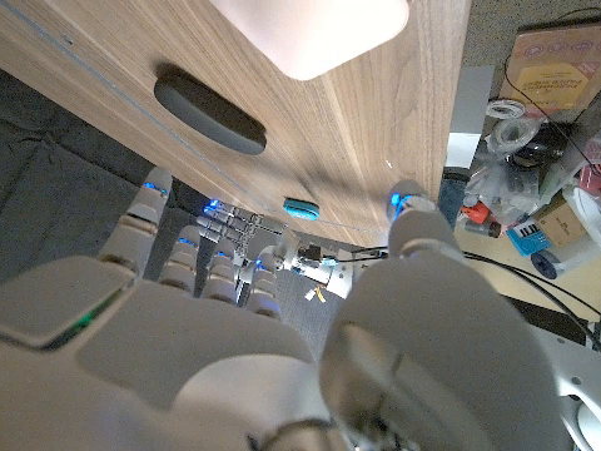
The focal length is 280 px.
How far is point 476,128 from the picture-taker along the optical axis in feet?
4.009

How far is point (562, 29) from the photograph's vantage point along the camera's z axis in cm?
99.3

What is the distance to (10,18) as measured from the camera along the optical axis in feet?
1.055

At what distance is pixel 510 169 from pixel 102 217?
1827 mm

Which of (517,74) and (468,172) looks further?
(468,172)

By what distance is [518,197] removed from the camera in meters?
1.510

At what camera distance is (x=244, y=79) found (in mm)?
314

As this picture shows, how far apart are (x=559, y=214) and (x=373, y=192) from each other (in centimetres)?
152.9

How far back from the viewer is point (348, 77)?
27.0cm

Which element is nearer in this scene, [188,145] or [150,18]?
[150,18]

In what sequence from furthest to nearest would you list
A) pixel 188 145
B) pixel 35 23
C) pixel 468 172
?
pixel 468 172
pixel 188 145
pixel 35 23

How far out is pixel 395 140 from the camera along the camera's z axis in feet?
1.137

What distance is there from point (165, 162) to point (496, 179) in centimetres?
159.7

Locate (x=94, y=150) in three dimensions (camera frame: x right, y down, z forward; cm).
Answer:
(-55.7, -18.6, 70.1)

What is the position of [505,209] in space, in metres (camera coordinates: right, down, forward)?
(1.094, -0.075, 1.625)

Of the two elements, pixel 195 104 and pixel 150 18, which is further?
pixel 195 104

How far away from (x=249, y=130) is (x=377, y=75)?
0.608 ft

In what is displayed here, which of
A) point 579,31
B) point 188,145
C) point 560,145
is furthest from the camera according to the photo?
point 560,145

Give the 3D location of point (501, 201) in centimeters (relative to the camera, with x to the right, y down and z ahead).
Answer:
(104.0, -11.5, 157.2)

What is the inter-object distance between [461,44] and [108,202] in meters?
0.879

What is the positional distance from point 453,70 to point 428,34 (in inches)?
1.56

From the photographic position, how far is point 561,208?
59.57 inches

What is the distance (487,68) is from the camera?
3.877ft
